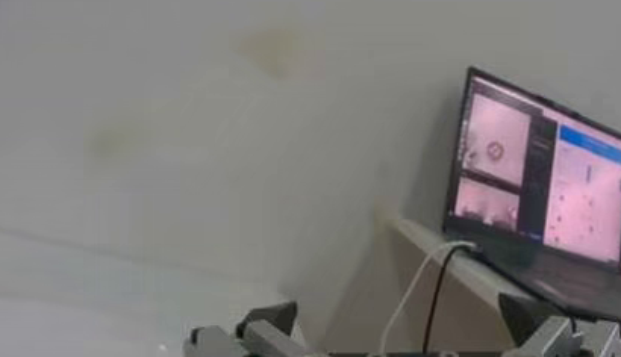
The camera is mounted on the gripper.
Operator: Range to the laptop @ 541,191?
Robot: The laptop @ 541,191 sits about 29.2 inches away.
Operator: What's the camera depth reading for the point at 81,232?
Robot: It's roughly 27.1 inches from the lens.
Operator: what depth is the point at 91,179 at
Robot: Depth: 27.0 inches.
